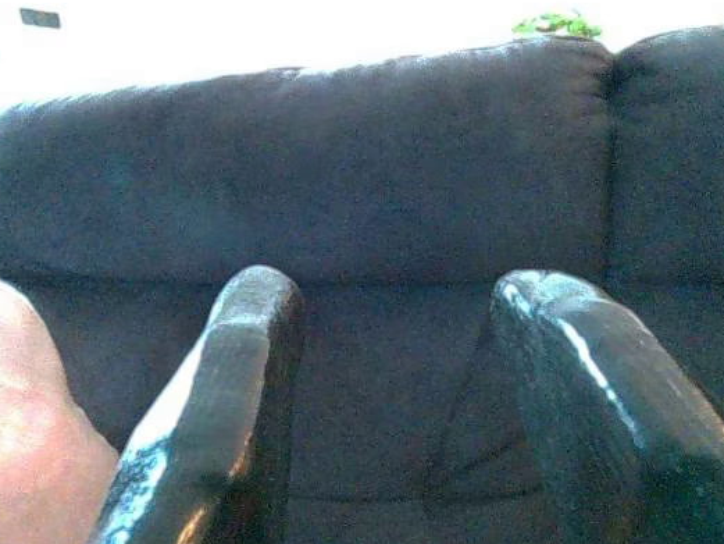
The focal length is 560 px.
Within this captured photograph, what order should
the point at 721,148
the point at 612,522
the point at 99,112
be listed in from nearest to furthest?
the point at 612,522
the point at 721,148
the point at 99,112

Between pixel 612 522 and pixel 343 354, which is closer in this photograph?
pixel 612 522

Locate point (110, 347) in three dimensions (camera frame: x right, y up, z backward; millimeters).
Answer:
(-245, -72, -529)

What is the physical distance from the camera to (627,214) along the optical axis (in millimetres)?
459

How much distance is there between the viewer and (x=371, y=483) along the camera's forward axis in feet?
1.585

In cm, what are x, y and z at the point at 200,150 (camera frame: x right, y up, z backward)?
(-14.8, 11.1, -50.4)

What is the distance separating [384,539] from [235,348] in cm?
47.0

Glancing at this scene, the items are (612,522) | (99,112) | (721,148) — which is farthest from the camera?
(99,112)

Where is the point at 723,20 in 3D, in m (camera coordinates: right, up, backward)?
(0.286, 0.199, -0.461)

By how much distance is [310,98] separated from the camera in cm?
49.3

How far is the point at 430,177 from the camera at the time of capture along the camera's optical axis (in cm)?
46.4

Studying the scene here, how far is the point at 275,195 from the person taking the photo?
0.489 m

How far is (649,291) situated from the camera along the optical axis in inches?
18.42

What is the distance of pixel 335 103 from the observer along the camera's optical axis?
0.486 meters

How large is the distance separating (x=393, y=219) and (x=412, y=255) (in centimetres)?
3.5

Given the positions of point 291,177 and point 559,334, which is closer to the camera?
point 559,334

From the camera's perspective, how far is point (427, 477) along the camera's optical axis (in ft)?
1.575

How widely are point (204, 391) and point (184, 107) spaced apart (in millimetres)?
505

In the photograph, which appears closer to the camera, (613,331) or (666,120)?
(613,331)

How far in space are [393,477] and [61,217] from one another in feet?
1.344

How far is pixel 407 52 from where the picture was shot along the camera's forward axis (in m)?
0.503

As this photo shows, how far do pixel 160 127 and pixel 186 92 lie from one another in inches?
1.62

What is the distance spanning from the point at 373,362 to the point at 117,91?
1.186ft
